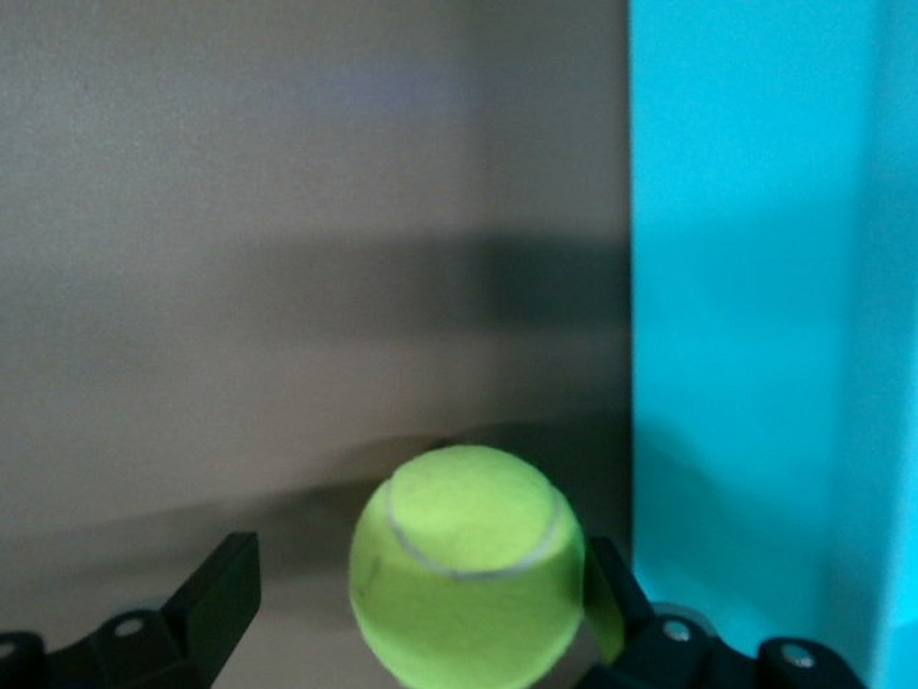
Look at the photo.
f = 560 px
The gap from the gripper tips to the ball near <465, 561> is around 3.3 centimetres.
